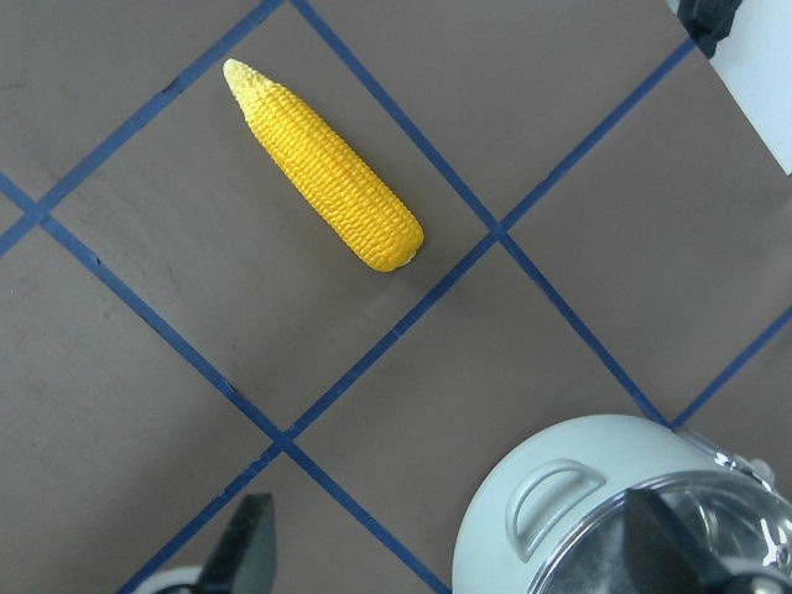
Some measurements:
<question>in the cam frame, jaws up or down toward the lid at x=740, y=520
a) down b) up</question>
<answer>a</answer>
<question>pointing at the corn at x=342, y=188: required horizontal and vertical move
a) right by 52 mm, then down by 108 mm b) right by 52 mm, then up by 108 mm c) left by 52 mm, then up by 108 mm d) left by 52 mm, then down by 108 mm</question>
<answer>c</answer>
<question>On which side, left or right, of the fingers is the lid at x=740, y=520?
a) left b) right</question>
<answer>b</answer>
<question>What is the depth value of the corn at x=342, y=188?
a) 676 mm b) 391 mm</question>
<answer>b</answer>
